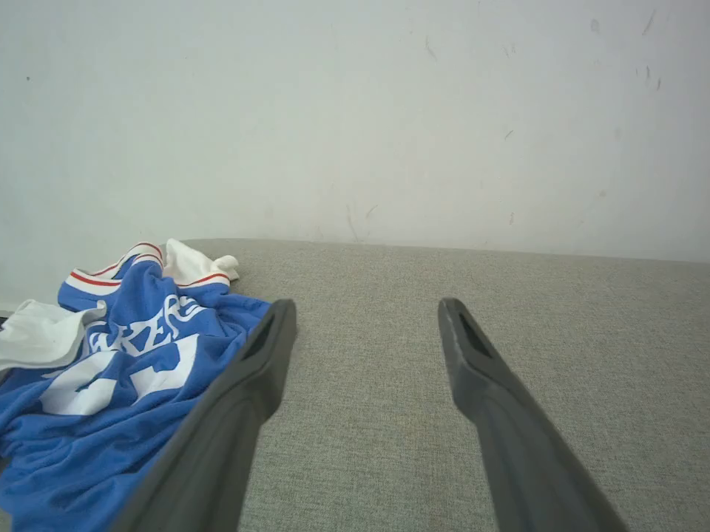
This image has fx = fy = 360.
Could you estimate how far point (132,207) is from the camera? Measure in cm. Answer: 70.5cm
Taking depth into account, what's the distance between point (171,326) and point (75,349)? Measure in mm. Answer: 75mm
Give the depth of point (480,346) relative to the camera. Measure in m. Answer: 0.086m
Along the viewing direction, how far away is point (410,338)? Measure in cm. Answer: 30.8cm
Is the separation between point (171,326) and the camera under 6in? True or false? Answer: false
